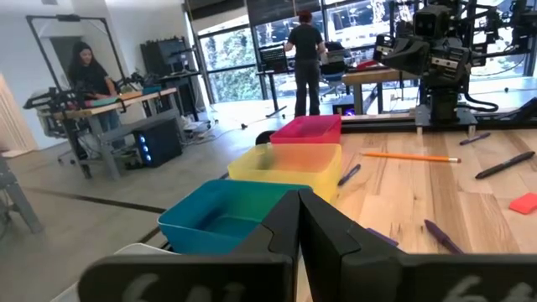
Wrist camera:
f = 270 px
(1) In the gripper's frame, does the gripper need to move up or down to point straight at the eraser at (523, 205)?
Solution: down
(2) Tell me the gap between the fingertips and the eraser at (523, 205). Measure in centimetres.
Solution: 41.2 cm
